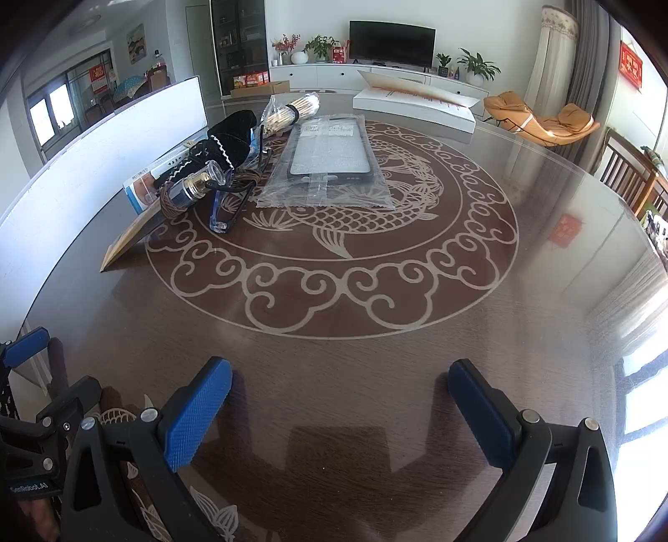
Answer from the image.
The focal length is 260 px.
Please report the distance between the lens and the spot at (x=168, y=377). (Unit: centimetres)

11 cm

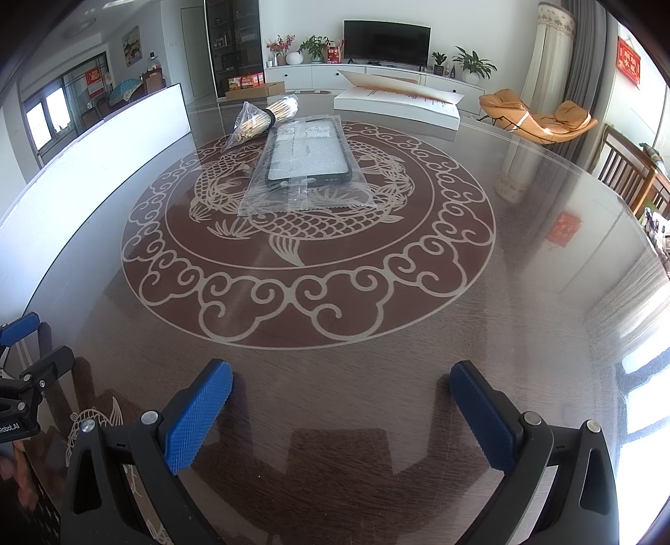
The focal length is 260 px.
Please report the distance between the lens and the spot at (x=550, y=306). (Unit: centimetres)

13 cm

